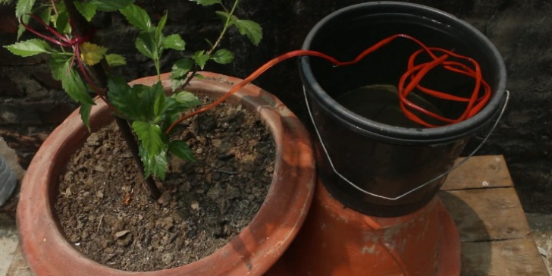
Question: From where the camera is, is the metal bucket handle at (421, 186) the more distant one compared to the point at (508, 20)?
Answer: no

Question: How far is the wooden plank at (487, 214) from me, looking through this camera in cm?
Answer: 108.6

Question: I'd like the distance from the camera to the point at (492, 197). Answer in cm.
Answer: 110.6

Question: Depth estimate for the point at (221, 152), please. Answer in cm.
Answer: 93.8

